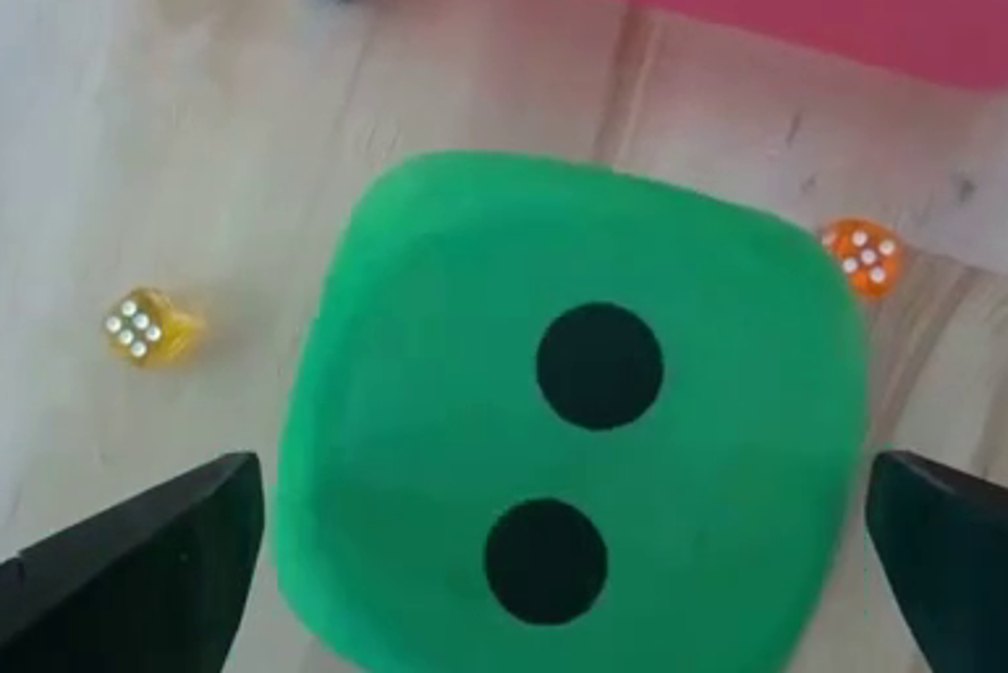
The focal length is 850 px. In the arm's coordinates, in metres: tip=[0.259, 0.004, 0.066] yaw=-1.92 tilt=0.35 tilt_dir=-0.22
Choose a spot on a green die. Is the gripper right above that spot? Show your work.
Green die: at (566, 485)
Going straight down, the gripper lands at: (572, 482)
Gap right in the image: about -0.001 m
Gap up in the image: about 0.000 m
Image right, in the arm's axes = (cos(yaw), sin(yaw)) = (cos(-1.92), sin(-1.92)) = (-0.342, -0.940)
Image up, in the arm's axes = (-sin(yaw), cos(yaw)) = (0.940, -0.342)
Move = gap right * image right + gap up * image up = -0.001 * (-0.342, -0.940) + 0.000 * (0.940, -0.342) = (0.000, 0.001) m
New position = tip + move = (0.259, 0.004) + (0.000, 0.001) = (0.259, 0.005) m
Length of the move = sqrt(0.000^2 + 0.001^2) = 0.001 m
Lined up (within 0.02 m)? 0.001 < 0.02, so yes
